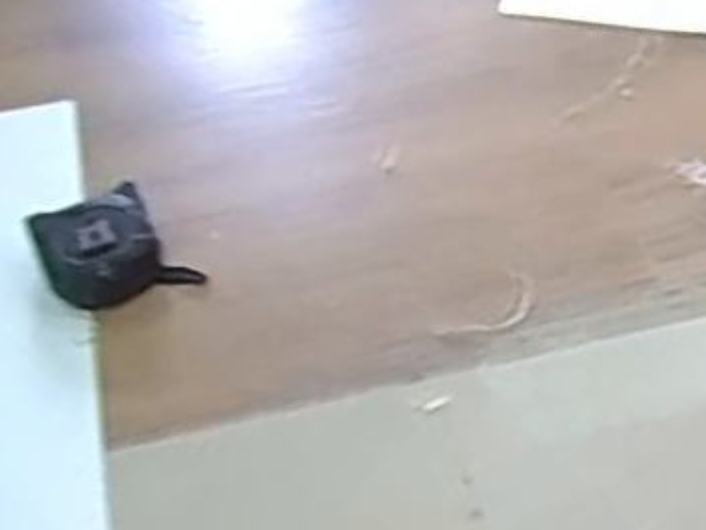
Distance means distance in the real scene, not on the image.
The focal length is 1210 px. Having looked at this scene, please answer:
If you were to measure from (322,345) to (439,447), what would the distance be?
118mm

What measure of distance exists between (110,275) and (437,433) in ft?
0.833

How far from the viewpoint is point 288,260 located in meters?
0.885

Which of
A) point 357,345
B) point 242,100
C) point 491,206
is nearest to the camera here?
point 357,345

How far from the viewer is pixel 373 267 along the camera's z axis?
876 millimetres

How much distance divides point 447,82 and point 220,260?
272mm

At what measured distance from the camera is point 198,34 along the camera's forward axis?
108.4 centimetres

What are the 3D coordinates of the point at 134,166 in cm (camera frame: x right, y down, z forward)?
(-16.8, -7.5, 95.9)

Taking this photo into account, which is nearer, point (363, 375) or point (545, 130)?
point (363, 375)

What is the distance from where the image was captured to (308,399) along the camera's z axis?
0.797 meters

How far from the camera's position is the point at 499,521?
2.360 ft

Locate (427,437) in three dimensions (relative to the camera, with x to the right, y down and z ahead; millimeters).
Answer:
(48, 110, 765)

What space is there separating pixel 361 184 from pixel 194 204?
127 mm

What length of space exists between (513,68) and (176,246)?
0.344 meters

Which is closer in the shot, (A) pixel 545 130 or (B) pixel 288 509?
(B) pixel 288 509

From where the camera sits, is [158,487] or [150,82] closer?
[158,487]

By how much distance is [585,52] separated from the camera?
3.429 feet

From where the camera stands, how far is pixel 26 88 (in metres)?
1.046

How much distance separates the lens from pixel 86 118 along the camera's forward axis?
994mm

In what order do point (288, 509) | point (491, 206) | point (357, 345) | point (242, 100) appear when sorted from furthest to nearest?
point (242, 100), point (491, 206), point (357, 345), point (288, 509)

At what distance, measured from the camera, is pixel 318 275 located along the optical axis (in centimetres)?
87.3

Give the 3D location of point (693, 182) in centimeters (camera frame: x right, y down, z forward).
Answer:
(25.4, -6.2, 89.5)

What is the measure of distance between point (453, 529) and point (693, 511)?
14.3 cm
